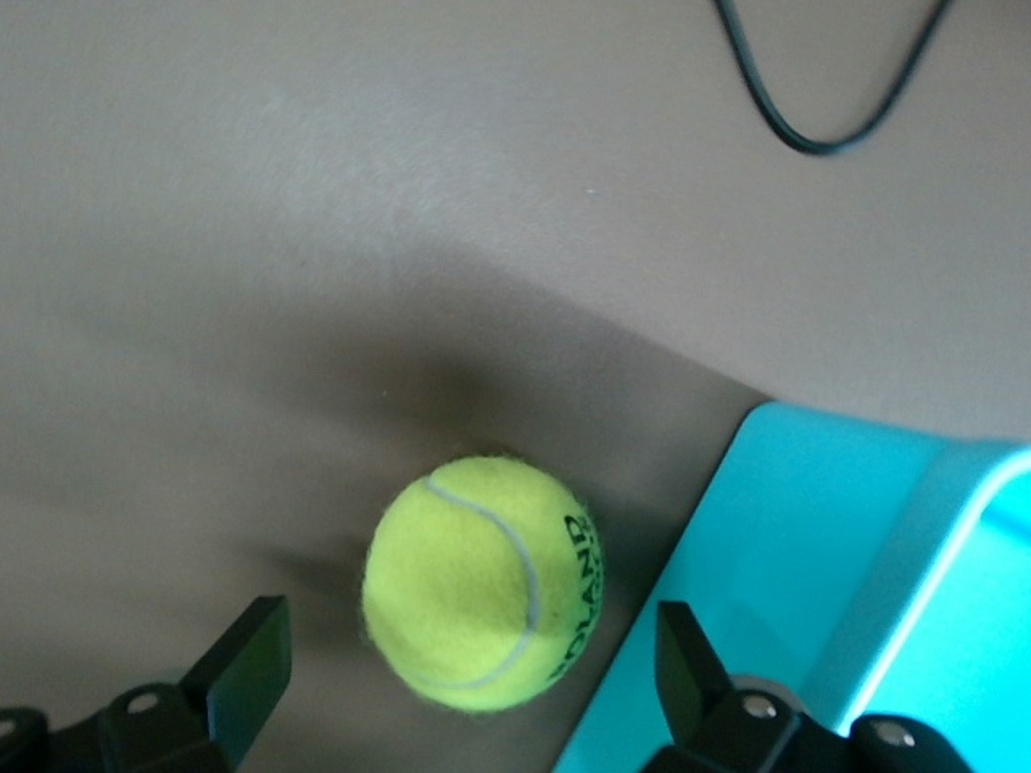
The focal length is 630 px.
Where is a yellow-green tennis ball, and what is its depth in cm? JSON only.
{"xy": [480, 591], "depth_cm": 14.7}
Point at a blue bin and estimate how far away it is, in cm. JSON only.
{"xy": [849, 564], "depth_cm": 14.0}
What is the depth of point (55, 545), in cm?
19.0
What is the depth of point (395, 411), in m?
0.20
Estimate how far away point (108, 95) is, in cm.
17.1
